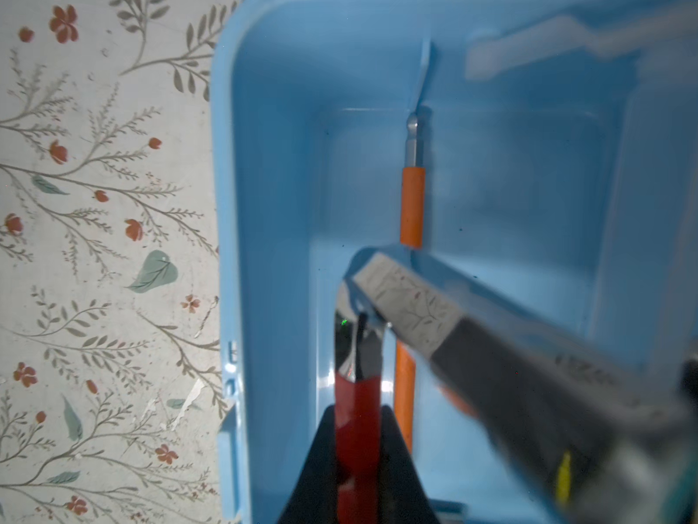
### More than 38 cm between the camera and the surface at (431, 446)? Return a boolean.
False

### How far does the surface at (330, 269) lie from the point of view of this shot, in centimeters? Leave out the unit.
15.4

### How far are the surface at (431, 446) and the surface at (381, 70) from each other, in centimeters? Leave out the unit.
17.7

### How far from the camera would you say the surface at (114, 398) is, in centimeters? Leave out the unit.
19.6

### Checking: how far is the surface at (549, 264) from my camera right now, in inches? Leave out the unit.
5.5

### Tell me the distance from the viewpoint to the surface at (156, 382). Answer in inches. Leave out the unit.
7.4

